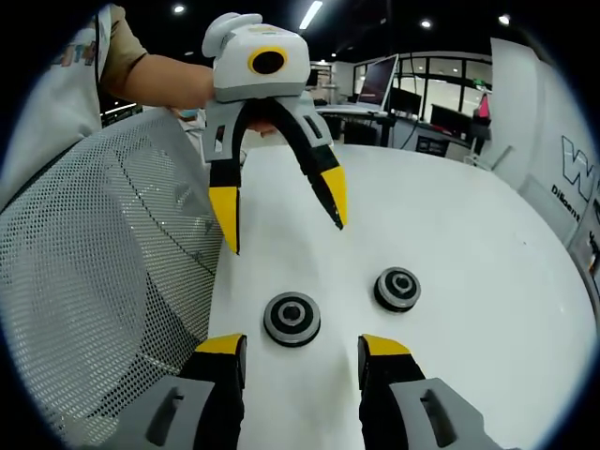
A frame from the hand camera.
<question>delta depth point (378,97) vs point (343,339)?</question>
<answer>37.4 cm</answer>
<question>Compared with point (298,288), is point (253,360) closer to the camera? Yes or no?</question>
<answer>yes</answer>
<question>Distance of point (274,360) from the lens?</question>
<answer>12.5 cm</answer>
